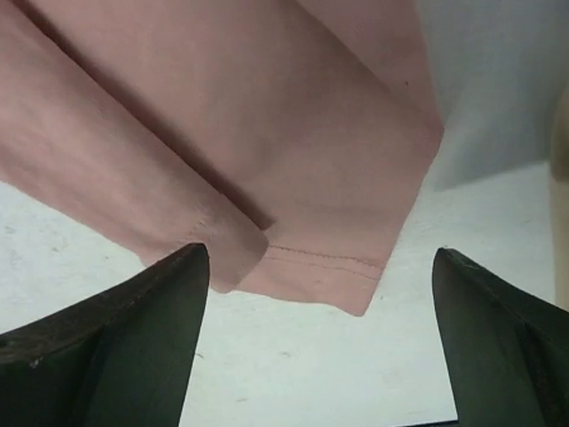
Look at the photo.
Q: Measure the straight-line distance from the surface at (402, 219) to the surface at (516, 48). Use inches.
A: approximately 2.7 inches
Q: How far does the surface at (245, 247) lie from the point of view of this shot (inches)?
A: approximately 7.2 inches
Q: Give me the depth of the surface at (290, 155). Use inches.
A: approximately 6.2 inches
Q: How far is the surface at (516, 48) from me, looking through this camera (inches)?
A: approximately 4.9 inches
